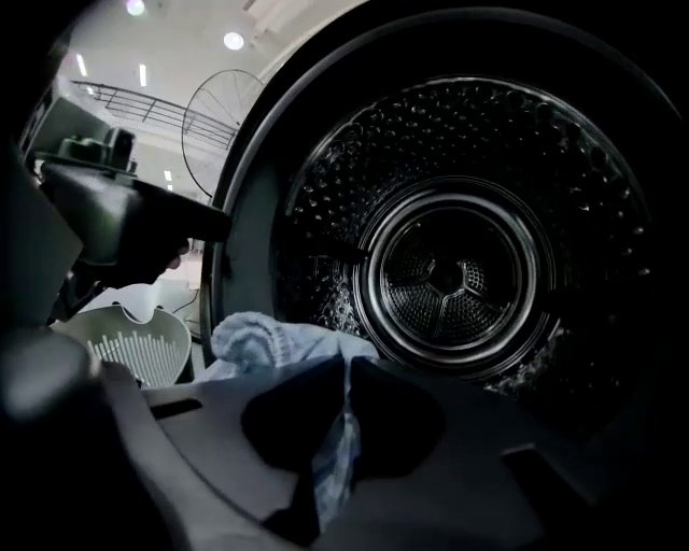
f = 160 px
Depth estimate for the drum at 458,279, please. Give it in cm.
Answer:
The drum at 458,279 appears at a camera distance of 40.9 cm.
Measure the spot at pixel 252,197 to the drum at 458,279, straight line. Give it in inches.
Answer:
The estimated distance from the drum at 458,279 to the spot at pixel 252,197 is 19.7 in.
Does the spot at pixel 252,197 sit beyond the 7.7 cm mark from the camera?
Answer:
yes
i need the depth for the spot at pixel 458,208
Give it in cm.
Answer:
In this image, the depth of the spot at pixel 458,208 is roughly 40.7 cm.
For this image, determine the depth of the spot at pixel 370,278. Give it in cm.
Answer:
The estimated depth of the spot at pixel 370,278 from the camera is 54.7 cm.
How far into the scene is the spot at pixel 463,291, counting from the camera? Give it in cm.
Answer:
The spot at pixel 463,291 is at a depth of 39.8 cm.
